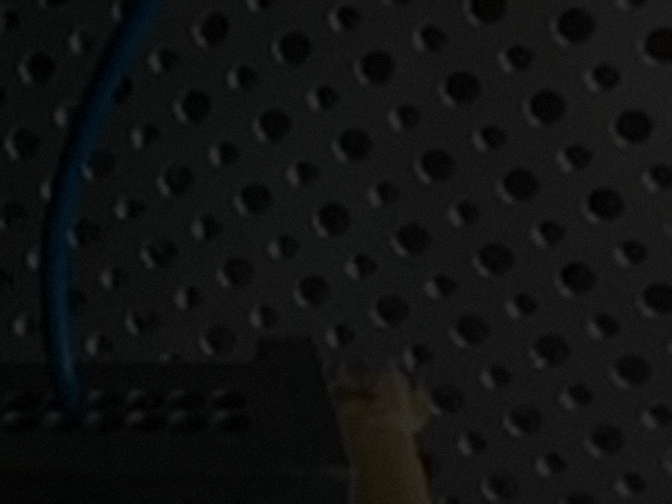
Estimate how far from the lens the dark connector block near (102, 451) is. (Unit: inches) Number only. 4.4
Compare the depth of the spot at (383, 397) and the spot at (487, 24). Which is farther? spot at (487, 24)
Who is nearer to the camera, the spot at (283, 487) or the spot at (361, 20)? spot at (283, 487)
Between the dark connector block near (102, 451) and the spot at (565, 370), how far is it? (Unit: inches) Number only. 10.2
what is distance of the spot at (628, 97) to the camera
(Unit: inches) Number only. 13.2
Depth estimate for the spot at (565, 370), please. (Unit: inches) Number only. 14.2
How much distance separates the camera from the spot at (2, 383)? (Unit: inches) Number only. 4.6
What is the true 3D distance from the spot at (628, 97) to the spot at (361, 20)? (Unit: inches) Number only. 2.5
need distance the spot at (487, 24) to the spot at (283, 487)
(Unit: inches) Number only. 9.1
